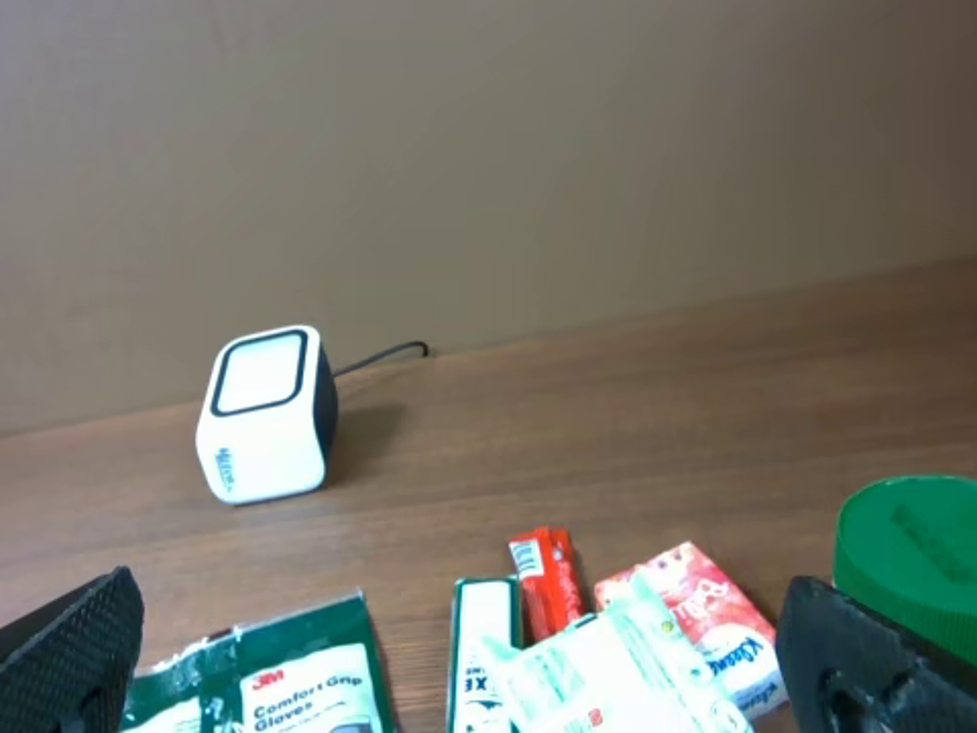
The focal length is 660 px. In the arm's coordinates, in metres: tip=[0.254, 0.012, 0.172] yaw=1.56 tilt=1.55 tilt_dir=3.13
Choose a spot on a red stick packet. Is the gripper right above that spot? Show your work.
Red stick packet: pixel (540, 548)
Where the gripper would land: below the picture
Offset right in the picture ≈ 0.004 m
Offset up in the picture ≈ 0.208 m
Picture right, in the arm's axes = (cos(yaw), sin(yaw)) = (cos(1.56), sin(1.56)) = (0.011, 1.000)
Picture up, in the arm's axes = (-sin(yaw), cos(yaw)) = (-1.000, 0.011)
Move = offset right * picture right + offset up * picture up = 0.004 * (0.011, 1.000) + 0.208 * (-1.000, 0.011) = (-0.208, 0.006) m
Goal = tip + move = (0.254, 0.012) + (-0.208, 0.006) = (0.046, 0.018) m
Length of the move = sqrt((-0.208)^2 + 0.006^2) = 0.208 m
Lined up (within 0.02 m)? 0.208 >= 0.02, so no
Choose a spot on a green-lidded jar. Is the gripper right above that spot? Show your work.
Green-lidded jar: pixel (961, 558)
Where the gripper would land: below the picture
Offset right in the picture ≈ 0.122 m
Offset up in the picture ≈ 0.069 m
Picture right, in the arm's axes = (cos(yaw), sin(yaw)) = (cos(1.56), sin(1.56)) = (0.011, 1.000)
Picture up, in the arm's axes = (-sin(yaw), cos(yaw)) = (-1.000, 0.011)
Move = offset right * picture right + offset up * picture up = 0.122 * (0.011, 1.000) + 0.069 * (-1.000, 0.011) = (-0.068, 0.123) m
Goal = tip + move = (0.254, 0.012) + (-0.068, 0.123) = (0.186, 0.135) m
Length of the move = sqrt((-0.068)^2 + 0.123^2) = 0.141 m
Lined up (within 0.02 m)? 0.141 >= 0.02, so no
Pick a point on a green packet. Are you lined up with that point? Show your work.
Green packet: pixel (283, 674)
Where the gripper would land: below the picture
Offset right in the picture ≈ -0.126 m
Offset up in the picture ≈ 0.148 m
Picture right, in the arm's axes = (cos(yaw), sin(yaw)) = (cos(1.56), sin(1.56)) = (0.011, 1.000)
Picture up, in the arm's axes = (-sin(yaw), cos(yaw)) = (-1.000, 0.011)
Move = offset right * picture right + offset up * picture up = -0.126 * (0.011, 1.000) + 0.148 * (-1.000, 0.011) = (-0.149, -0.124) m
Goal = tip + move = (0.254, 0.012) + (-0.149, -0.124) = (0.105, -0.112) m
Length of the move = sqrt((-0.149)^2 + (-0.124)^2) = 0.194 m
Lined up (within 0.02 m)? 0.194 >= 0.02, so no
